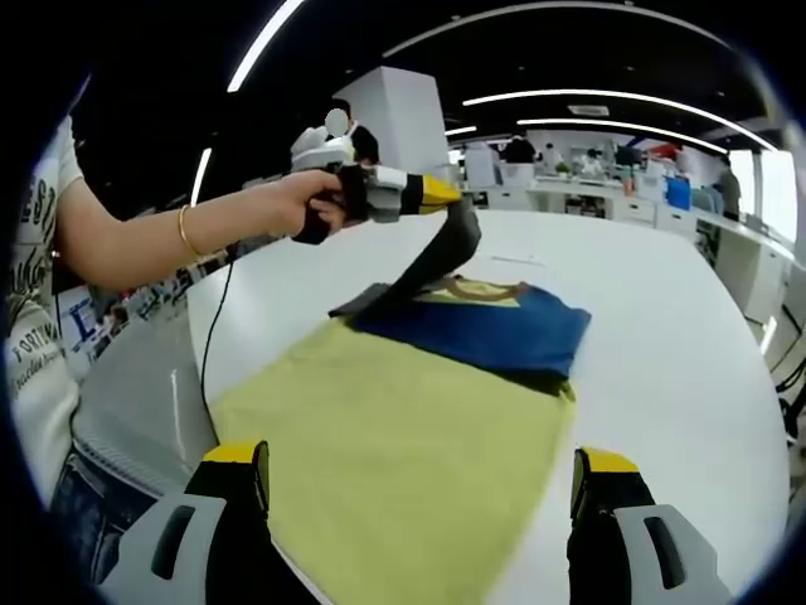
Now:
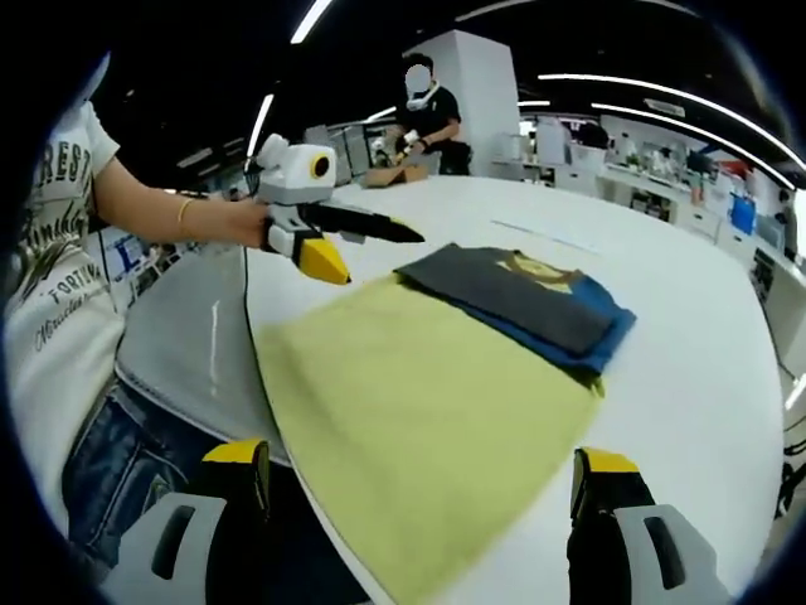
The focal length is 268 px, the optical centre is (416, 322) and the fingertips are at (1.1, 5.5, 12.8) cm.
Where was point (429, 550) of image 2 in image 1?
[429, 592]
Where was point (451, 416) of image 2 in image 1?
[418, 455]
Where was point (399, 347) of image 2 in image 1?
[351, 393]
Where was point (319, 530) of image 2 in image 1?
[310, 595]
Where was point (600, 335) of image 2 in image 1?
[557, 341]
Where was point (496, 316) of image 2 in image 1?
[447, 345]
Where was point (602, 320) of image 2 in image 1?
[556, 326]
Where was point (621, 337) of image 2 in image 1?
[580, 337]
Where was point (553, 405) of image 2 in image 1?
[524, 421]
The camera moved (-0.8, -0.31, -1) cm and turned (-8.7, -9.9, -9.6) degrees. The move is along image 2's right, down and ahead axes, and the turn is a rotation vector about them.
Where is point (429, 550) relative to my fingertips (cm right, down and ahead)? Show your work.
Same point in image 1: (429, 592)
Lens distortion: too large to triangulate
Depth ≈ 13.2 cm
Right of the camera ≈ 0.9 cm
Down from the camera ≈ 15.3 cm
Offset = (right, down, depth) - fingertips = (0.9, 15.3, 13.2) - (1.1, 5.5, 12.8) = (-0.2, 9.8, 0.4) cm
Is that point where the fingertips would close? no
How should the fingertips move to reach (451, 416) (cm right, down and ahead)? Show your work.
Same point in image 1: (418, 455)
Lens distortion: small
Without the rotation = (418, 455) rotated by (8.7, 9.9, 9.6) degrees = (445, 411)
Parallax in x = 445 - 451 = -6 px, too small to triangulate
Depth ≈ 21.8 cm
Right of the camera ≈ 3.0 cm
Down from the camera ≈ 8.0 cm
Offset = (right, down, depth) - fingertips = (3.0, 8.0, 21.8) - (1.1, 5.5, 12.8) = (1.9, 2.5, 9.0) cm
Is that point where the fingertips would close? no
